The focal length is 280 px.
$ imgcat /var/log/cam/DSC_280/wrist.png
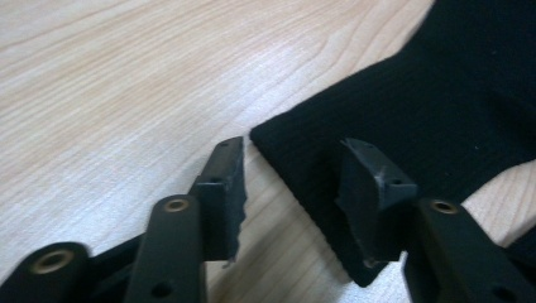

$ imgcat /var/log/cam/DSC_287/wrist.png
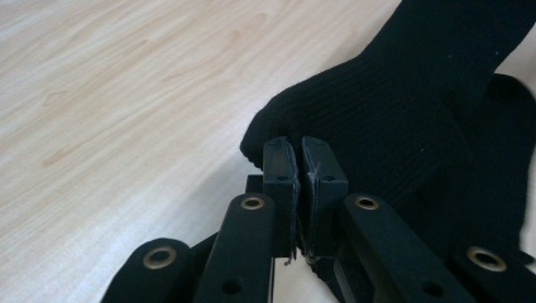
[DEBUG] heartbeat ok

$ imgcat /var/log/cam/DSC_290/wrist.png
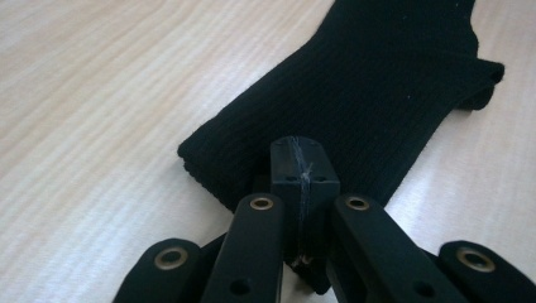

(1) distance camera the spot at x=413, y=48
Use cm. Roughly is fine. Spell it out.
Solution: Fifteen centimetres.
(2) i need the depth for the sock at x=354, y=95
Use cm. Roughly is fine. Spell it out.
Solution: Thirteen centimetres.
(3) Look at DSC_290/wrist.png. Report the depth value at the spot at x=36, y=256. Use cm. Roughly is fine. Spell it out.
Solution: Ten centimetres.
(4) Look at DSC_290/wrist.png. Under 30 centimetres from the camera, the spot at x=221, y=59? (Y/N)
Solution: Y.
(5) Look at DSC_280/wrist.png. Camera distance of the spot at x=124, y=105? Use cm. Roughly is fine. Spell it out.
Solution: Twelve centimetres.
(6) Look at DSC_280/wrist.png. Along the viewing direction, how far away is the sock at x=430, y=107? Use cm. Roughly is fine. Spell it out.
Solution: Thirteen centimetres.
